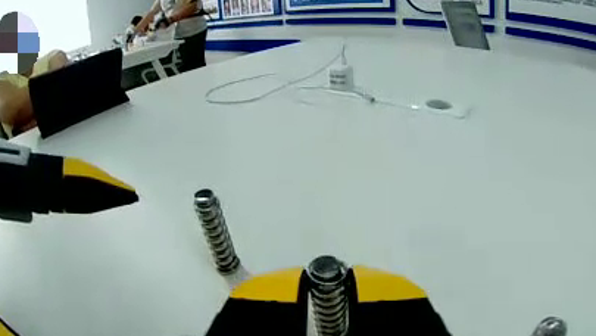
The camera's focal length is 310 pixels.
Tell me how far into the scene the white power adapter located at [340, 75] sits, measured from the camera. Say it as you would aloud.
twenty inches
